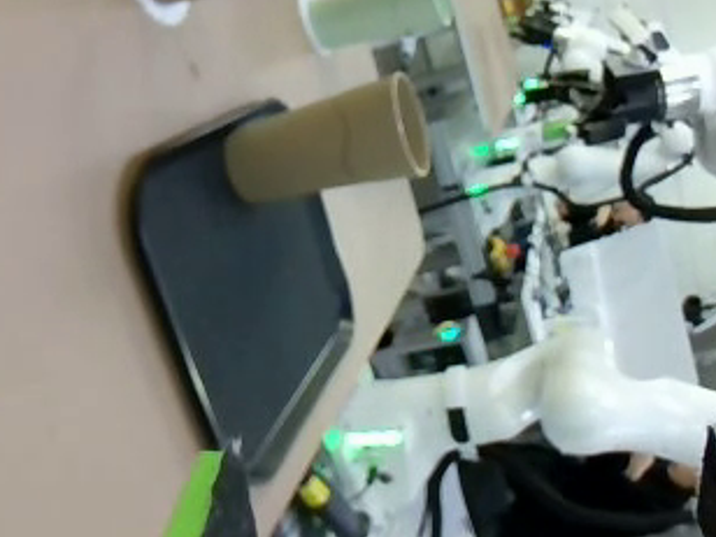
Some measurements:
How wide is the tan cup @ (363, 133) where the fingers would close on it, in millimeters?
Best guess: 65 mm.
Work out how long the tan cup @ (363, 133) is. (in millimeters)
Roughly 172 mm at its longest.
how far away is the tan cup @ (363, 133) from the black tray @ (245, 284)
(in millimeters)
roughly 161 mm
